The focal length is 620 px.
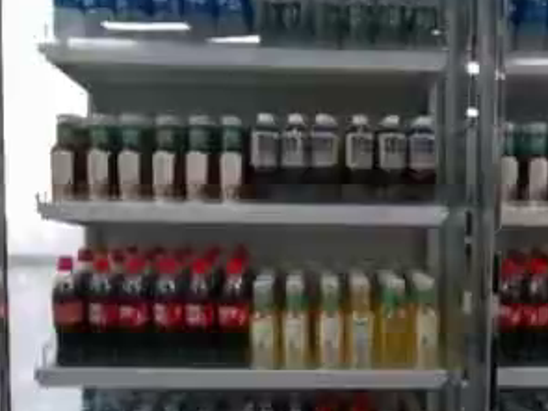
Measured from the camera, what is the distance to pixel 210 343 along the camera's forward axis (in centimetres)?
135.6

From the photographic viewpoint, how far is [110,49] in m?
1.425

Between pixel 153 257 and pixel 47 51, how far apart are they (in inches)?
19.77

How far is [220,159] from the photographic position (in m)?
1.406

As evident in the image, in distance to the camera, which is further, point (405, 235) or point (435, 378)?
point (405, 235)

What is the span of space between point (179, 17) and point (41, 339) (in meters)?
0.989

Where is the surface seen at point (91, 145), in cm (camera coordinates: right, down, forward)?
(-39.4, -12.6, 142.6)

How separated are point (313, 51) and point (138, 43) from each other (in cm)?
38.2

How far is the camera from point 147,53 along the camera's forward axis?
142.2 cm

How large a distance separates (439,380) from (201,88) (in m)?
0.958

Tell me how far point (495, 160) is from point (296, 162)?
0.433m

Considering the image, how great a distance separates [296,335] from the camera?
133.0 cm

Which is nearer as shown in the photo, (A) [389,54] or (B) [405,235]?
(A) [389,54]

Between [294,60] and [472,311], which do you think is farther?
[294,60]

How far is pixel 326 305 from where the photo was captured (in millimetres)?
1339

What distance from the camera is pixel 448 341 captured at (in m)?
1.287

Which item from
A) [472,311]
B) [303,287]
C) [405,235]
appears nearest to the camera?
[472,311]

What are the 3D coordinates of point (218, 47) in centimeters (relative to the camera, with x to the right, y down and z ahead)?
(-11.6, -34.3, 141.2)

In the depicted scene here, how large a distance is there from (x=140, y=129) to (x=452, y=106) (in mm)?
691

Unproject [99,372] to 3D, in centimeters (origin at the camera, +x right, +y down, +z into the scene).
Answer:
(-36.5, 35.5, 131.6)

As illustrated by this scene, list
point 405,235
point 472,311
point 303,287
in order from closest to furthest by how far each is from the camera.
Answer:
point 472,311 → point 303,287 → point 405,235

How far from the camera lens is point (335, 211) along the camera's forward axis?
1.354 m

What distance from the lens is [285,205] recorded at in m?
1.342
